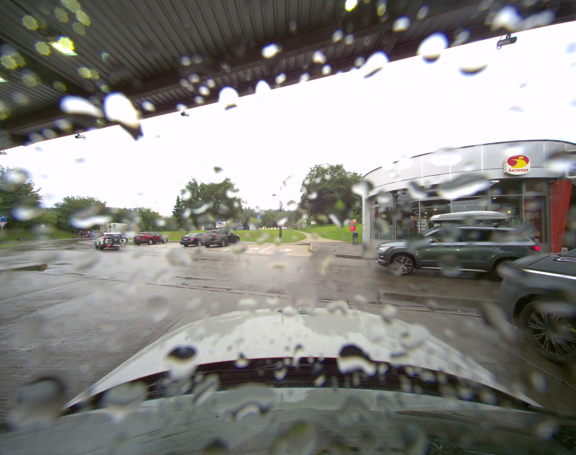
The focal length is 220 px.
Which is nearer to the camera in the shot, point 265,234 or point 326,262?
point 326,262

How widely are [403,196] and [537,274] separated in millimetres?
14207

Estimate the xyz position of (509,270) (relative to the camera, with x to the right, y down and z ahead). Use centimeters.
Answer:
(285, 57, 282)

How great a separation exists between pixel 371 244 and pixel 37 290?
54.7 ft

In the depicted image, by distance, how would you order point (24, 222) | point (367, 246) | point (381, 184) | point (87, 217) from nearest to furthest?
1. point (381, 184)
2. point (367, 246)
3. point (24, 222)
4. point (87, 217)

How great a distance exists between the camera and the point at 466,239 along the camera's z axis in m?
6.43

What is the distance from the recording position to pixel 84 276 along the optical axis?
714 centimetres

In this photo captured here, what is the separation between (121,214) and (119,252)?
77.7m

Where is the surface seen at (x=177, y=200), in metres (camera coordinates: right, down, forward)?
(-25.26, -5.57, 47.71)

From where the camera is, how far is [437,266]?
21.4 ft

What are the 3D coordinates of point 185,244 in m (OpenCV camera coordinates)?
(-10.71, 1.80, 21.58)

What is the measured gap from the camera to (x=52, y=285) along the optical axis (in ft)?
19.8

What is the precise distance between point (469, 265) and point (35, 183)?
66006mm

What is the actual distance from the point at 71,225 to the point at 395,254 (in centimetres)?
7455

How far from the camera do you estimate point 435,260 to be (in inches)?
259

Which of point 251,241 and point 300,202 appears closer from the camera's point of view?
point 251,241

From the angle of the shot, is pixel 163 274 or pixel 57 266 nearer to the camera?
pixel 163 274

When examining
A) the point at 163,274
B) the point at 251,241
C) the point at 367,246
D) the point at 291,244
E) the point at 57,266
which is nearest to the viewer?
the point at 163,274

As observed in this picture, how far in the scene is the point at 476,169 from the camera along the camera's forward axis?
1084 cm

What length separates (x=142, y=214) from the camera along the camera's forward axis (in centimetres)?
6962

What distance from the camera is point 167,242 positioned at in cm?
3196

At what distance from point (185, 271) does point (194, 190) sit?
167ft

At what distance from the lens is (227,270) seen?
8.09 m
